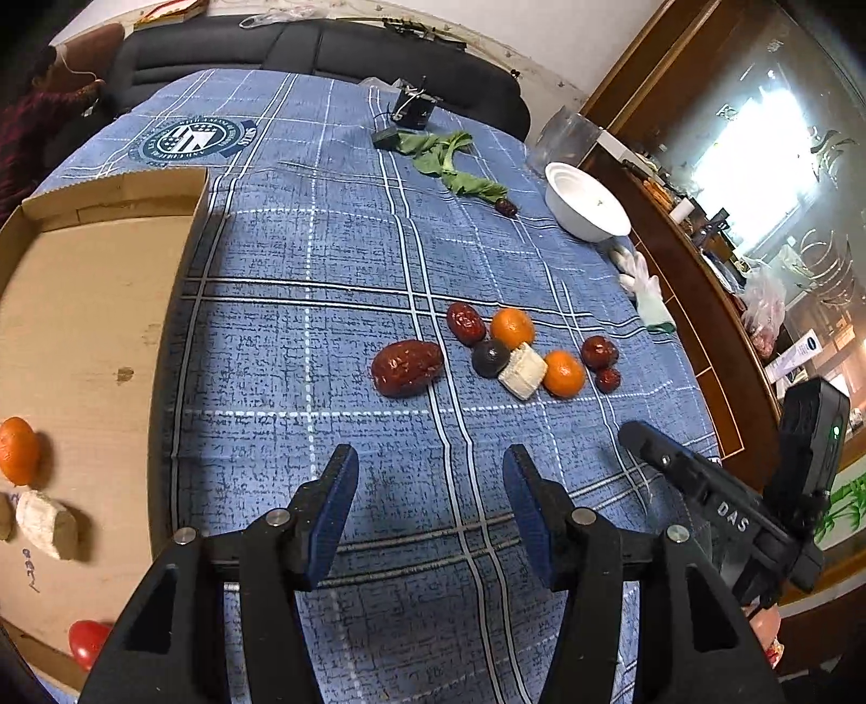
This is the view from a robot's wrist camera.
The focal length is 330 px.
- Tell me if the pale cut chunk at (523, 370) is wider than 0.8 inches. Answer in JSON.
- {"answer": true}
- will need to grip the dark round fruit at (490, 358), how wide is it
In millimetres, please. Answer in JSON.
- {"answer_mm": 24}
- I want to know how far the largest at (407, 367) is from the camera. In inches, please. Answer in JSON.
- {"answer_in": 6.8}
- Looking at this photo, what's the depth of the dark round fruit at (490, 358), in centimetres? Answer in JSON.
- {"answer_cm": 20.9}
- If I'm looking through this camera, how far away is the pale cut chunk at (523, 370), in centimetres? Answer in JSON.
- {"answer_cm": 20.3}
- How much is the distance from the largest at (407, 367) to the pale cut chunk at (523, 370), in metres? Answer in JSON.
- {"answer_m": 0.076}
